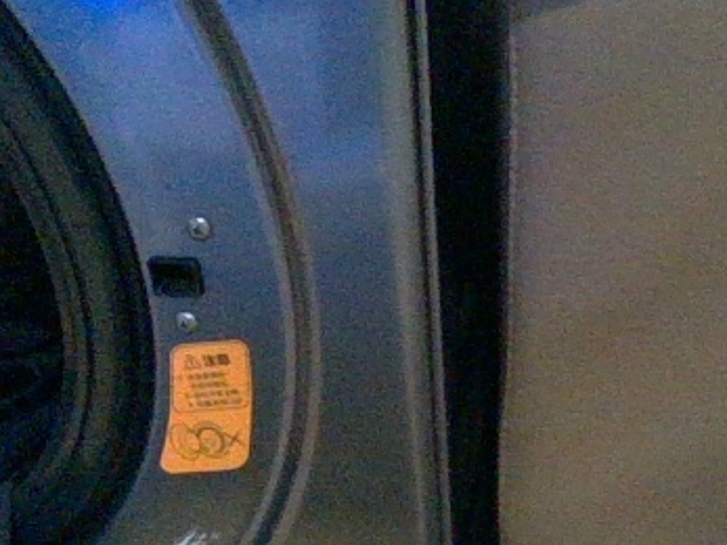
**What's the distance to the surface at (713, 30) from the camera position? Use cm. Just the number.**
25.4

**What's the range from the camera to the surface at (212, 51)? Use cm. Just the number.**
26.8

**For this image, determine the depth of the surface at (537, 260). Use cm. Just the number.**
30.2

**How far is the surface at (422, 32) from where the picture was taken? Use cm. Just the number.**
26.6

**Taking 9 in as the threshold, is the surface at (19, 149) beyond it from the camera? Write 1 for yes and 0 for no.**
1

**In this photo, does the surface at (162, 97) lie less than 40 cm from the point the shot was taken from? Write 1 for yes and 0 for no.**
1

